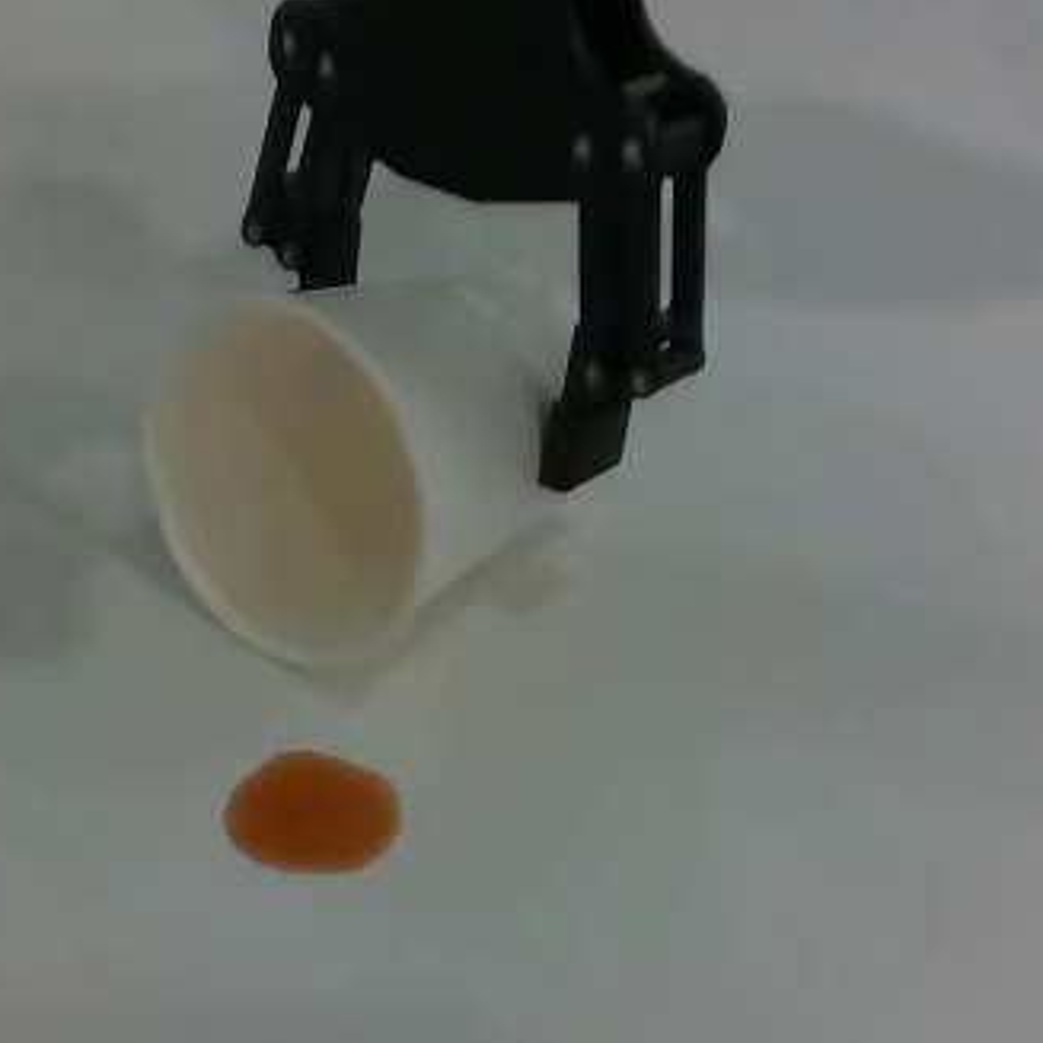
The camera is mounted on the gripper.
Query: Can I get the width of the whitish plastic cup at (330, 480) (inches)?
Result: 3.1 in.
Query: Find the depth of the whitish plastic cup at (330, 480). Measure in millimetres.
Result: 383 mm.
